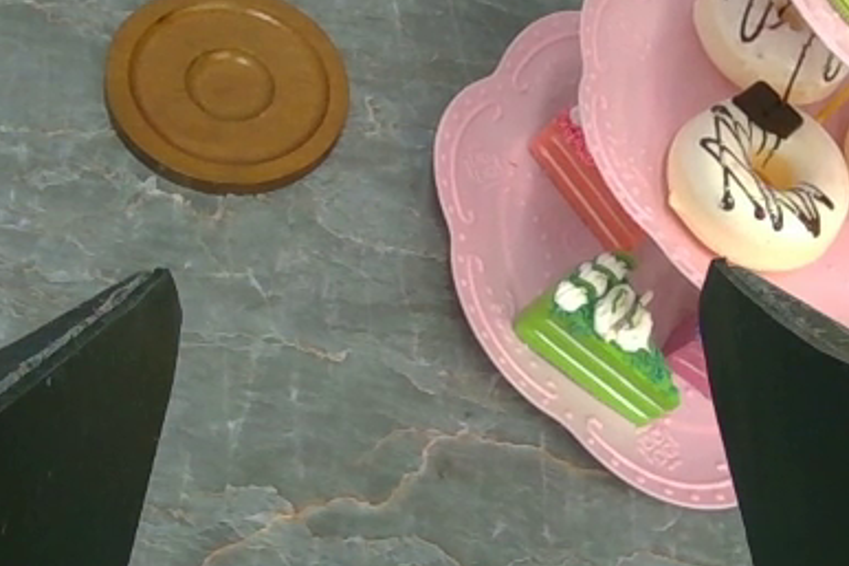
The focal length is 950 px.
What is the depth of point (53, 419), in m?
0.099
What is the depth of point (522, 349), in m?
0.407
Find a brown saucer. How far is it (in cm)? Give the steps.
Pixel: (225, 67)
Edge pixels: (106, 89), (346, 89)
Size in pixels = 346 − 106 = 240 px
Real size ≈ 10.7 cm
Distance = focal length × real size / size in pixels = 950 × 10.7 / 240 = 42.4 cm
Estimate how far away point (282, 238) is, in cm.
41.3
